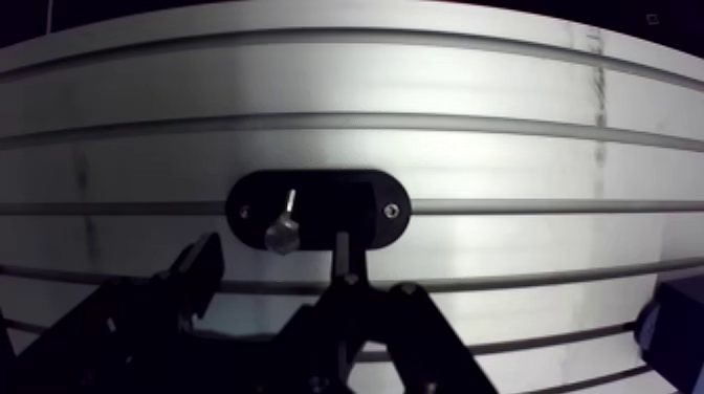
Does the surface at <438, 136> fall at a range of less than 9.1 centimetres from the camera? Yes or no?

No

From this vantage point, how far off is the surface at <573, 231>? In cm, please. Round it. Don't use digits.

Twenty-four centimetres

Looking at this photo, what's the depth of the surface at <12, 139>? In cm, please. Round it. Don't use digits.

Twenty-two centimetres

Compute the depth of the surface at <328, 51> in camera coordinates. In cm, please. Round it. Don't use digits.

Twenty-two centimetres

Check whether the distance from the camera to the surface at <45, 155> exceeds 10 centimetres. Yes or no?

Yes

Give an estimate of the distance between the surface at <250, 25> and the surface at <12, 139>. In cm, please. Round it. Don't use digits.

Twenty centimetres

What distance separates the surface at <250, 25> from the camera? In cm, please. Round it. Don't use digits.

Twenty-one centimetres

